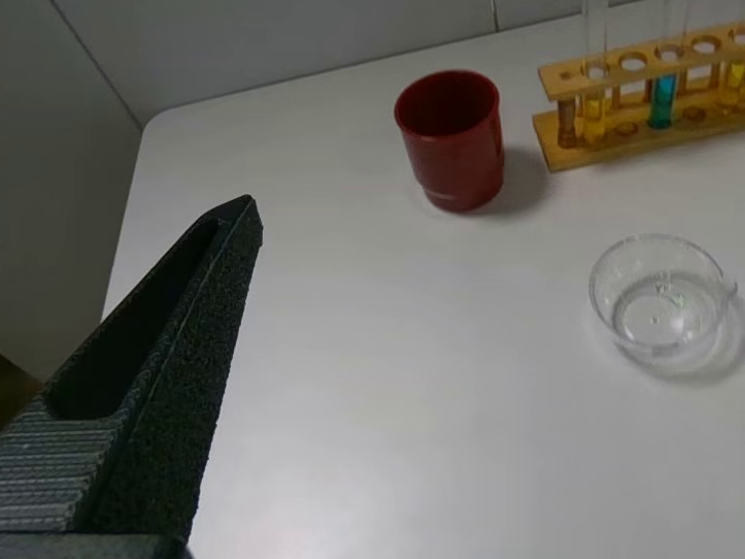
The estimated width of the container at column 661, row 299 is 9.8 cm.
